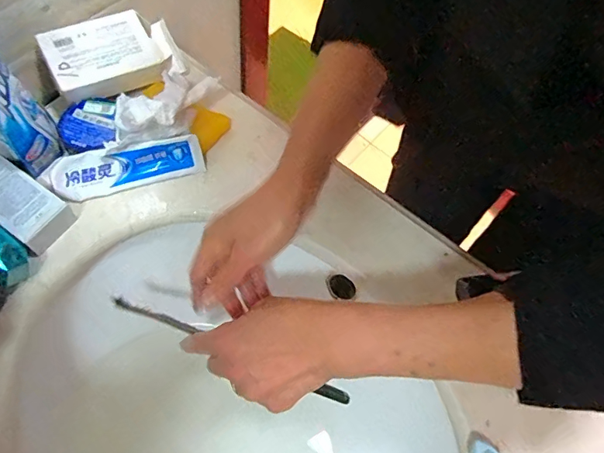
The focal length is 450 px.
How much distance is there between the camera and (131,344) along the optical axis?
499mm

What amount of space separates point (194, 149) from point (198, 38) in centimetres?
27.3

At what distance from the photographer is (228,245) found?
1.183 feet

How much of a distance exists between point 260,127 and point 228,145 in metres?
0.042

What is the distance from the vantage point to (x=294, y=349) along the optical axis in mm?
318

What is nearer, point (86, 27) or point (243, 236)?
point (243, 236)

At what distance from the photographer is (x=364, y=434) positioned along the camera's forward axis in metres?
0.488

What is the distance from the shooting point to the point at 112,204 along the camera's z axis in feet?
1.438

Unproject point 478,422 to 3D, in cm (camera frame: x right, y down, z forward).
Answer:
(14.8, 16.6, 39.2)

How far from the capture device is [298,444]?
491mm

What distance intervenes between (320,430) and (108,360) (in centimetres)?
25.0

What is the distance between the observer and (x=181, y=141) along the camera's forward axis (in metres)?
0.444

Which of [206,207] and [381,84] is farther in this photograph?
[206,207]

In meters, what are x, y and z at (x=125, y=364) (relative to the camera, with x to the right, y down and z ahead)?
(-0.202, 0.157, 0.492)

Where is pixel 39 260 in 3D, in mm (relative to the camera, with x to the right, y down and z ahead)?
(-248, 32, 401)

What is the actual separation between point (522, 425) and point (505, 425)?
1.5 centimetres

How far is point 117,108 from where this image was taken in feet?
1.461

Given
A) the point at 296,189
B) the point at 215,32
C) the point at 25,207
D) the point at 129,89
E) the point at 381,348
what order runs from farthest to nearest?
the point at 215,32 > the point at 129,89 > the point at 25,207 > the point at 296,189 > the point at 381,348

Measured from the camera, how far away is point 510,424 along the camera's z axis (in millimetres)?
391

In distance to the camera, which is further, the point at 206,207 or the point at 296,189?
the point at 206,207

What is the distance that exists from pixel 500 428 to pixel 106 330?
0.405 m

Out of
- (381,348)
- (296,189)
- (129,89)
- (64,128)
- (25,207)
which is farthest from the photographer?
(129,89)

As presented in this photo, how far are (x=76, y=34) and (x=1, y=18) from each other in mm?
68
